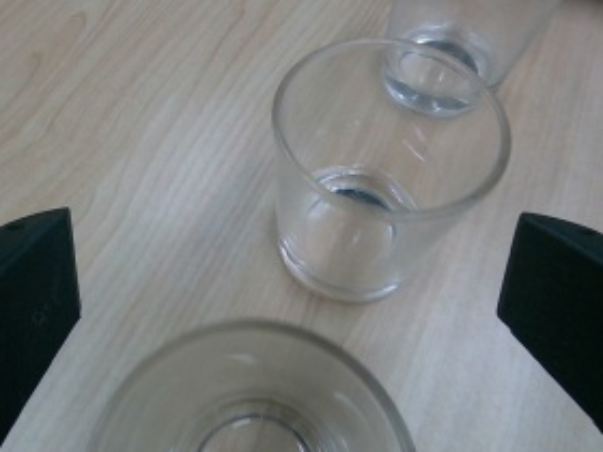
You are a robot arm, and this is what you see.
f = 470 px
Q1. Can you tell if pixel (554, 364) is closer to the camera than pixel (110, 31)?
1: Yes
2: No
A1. 1

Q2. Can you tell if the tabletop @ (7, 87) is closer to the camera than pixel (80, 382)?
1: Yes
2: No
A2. 2

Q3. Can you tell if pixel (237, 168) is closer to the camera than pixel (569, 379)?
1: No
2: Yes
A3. 1

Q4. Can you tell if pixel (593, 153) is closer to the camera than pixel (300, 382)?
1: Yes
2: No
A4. 2

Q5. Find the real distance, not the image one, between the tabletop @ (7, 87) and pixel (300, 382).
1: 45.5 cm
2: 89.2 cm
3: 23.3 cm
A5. 3

